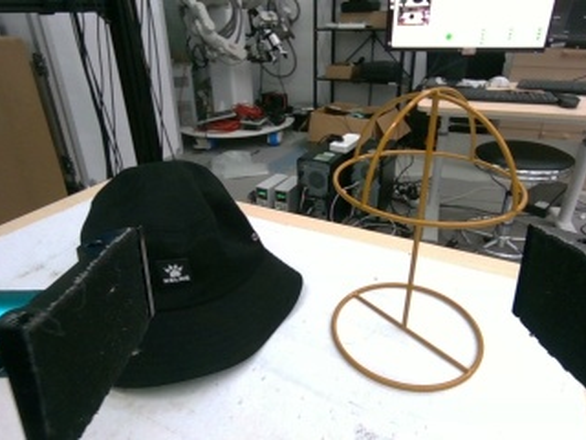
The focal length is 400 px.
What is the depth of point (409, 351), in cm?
40.6
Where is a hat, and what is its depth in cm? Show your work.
Pixel: (226, 288)
Edges: (168, 162), (217, 369)
Apparent span = √((217 − 168)² + (369 − 162)²) = 213 px
Physical span ≈ 21.6 cm
Depth = focal length × physical span ÷ apparent span = 400 × 21.6 ÷ 213 = 40.6 cm
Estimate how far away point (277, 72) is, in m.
3.53
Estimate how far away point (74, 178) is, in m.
2.15
